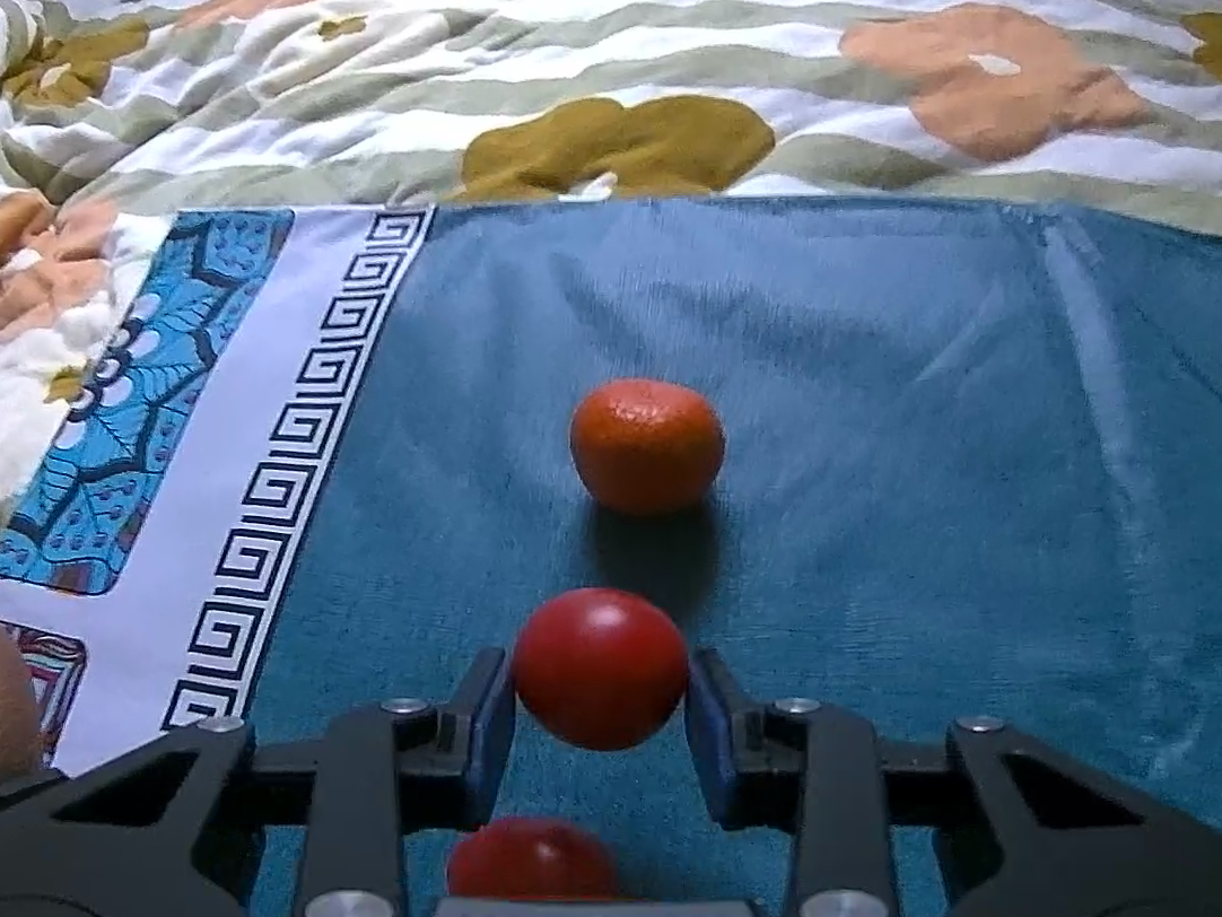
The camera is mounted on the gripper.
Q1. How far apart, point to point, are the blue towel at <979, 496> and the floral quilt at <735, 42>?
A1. About 65.3 cm

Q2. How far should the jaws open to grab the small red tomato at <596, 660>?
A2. About 2.8 cm

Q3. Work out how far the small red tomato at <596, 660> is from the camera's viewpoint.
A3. About 12.9 cm

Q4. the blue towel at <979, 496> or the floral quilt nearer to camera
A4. The blue towel

